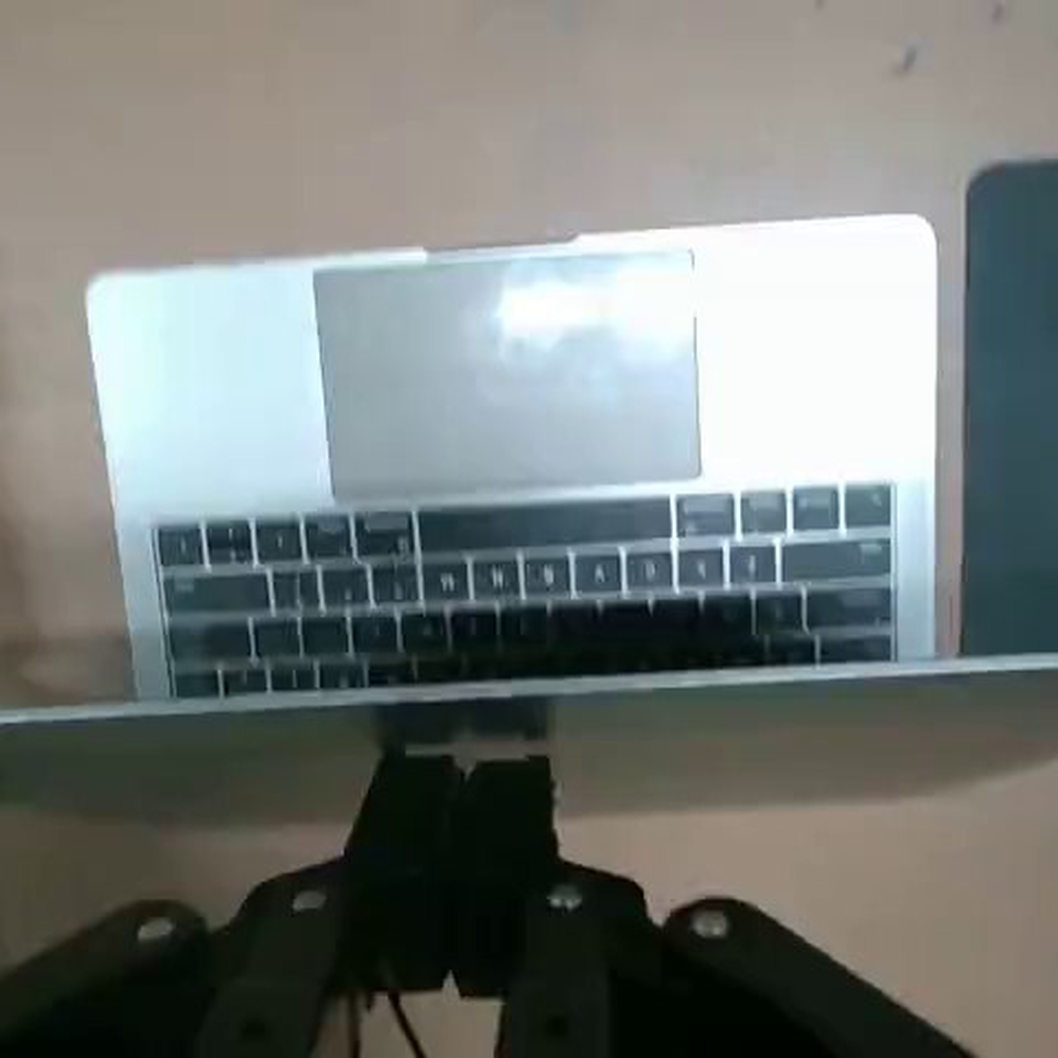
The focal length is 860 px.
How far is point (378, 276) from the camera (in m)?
0.31
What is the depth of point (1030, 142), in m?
0.30
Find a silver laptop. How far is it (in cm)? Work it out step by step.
Position in the image: (646, 450)
Opposite edges: (113, 493), (936, 440)
Size in the image = √((936 − 113)² + (493 − 440)²) = 825 px
Actual size ≈ 30.8 cm
Distance = focal length × actual size ÷ size in the image = 860 × 30.8 ÷ 825 = 32.1 cm
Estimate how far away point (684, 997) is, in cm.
9.4
